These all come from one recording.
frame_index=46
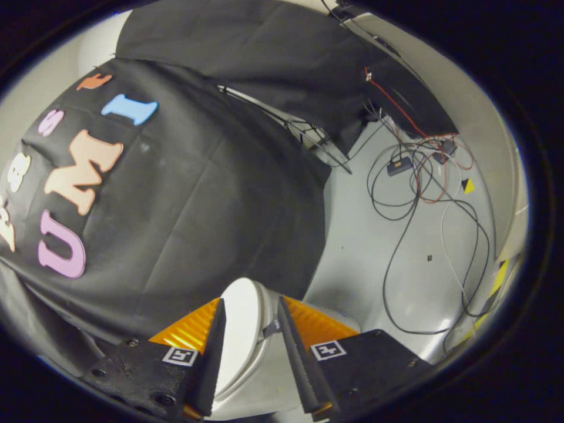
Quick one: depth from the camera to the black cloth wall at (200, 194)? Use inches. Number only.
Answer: 23.3
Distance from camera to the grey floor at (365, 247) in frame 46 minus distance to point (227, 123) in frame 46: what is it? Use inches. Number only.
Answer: -4.7
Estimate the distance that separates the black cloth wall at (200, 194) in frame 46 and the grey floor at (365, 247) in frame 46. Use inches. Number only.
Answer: 21.9
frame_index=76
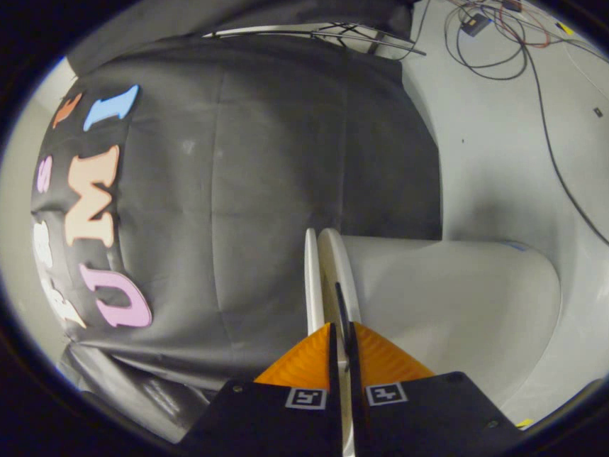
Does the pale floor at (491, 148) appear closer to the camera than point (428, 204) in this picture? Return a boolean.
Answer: True
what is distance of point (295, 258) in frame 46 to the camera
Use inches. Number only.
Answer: 26.9
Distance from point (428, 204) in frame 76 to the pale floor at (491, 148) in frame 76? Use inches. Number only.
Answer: 9.0
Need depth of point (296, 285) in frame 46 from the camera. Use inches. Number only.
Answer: 26.2
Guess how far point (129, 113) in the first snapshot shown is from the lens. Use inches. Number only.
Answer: 19.1
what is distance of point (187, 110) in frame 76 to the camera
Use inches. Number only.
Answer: 18.1
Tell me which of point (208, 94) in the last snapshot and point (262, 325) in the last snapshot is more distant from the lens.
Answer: point (262, 325) in the last snapshot
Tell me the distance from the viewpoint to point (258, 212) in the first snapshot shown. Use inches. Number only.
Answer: 25.8
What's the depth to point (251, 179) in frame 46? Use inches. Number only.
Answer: 25.5
